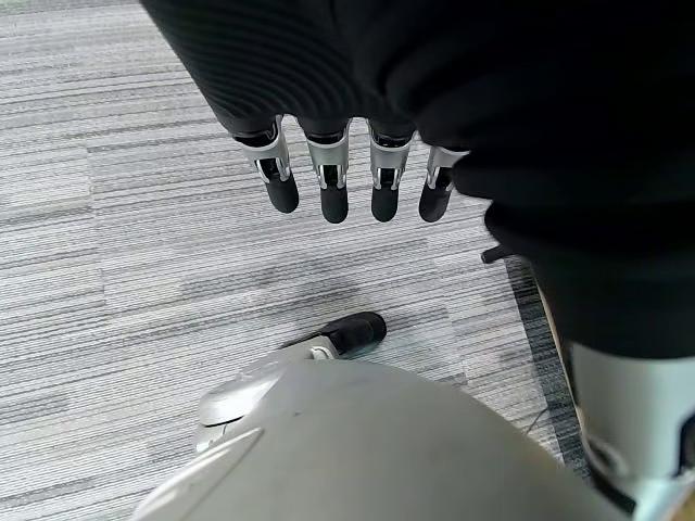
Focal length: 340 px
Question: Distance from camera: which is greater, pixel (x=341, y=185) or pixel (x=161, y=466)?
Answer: Pixel (x=161, y=466).

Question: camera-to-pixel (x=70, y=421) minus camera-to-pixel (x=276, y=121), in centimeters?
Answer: 37.4 cm.

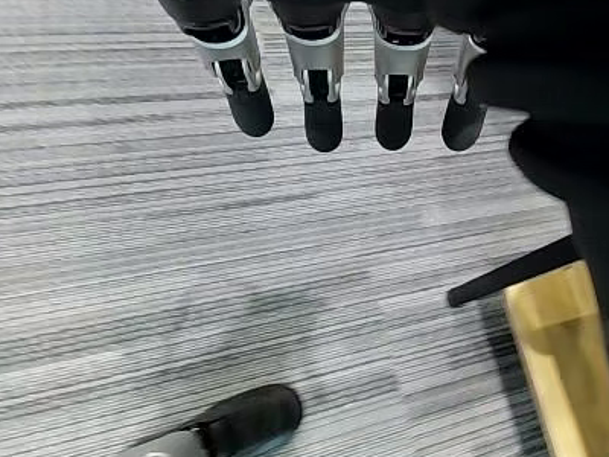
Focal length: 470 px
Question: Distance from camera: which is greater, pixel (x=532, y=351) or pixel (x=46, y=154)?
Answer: Pixel (x=46, y=154).

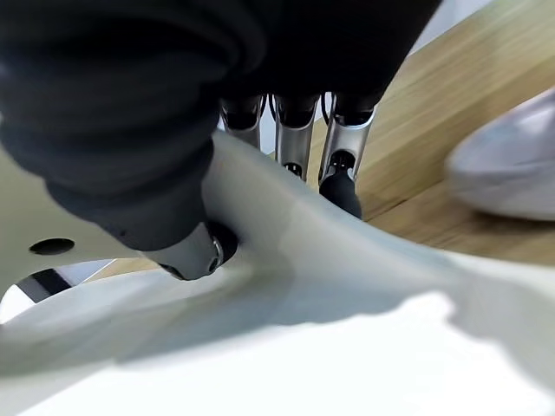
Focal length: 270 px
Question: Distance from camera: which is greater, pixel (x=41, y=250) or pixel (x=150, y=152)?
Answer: Pixel (x=41, y=250).

